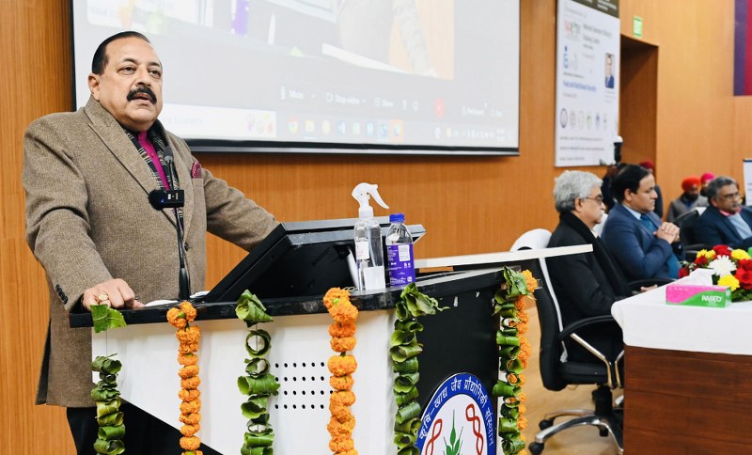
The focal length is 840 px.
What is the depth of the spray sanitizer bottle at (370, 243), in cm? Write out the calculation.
Edges: (369, 183), (374, 291)
True size: about 21.0 cm
Apparent size = sqrt((374 - 369)^2 + (291 - 183)^2) = 108 px
Distance = focal length * true size / apparent size = 840 * 21.0 / 108 = 163.3 cm
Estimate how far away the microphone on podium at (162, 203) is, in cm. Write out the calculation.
Edges: (166, 146), (181, 301)
True size: about 35.1 cm
Apparent size = sqrt((181 - 166)^2 + (301 - 146)^2) = 156 px
Distance = focal length * true size / apparent size = 840 * 35.1 / 156 = 189.0 cm
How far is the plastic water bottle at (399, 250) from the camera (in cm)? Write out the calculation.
Edges: (397, 213), (402, 286)
True size: about 14.5 cm
Apparent size = sqrt((402 - 397)^2 + (286 - 213)^2) = 73 px
Distance = focal length * true size / apparent size = 840 * 14.5 / 73 = 166.8 cm
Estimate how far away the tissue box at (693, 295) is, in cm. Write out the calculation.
Edges: (665, 293), (730, 297)
True size: about 21.8 cm
Apparent size = sqrt((730 - 665)^2 + (297 - 293)^2) = 65 px
Distance = focal length * true size / apparent size = 840 * 21.8 / 65 = 281.7 cm
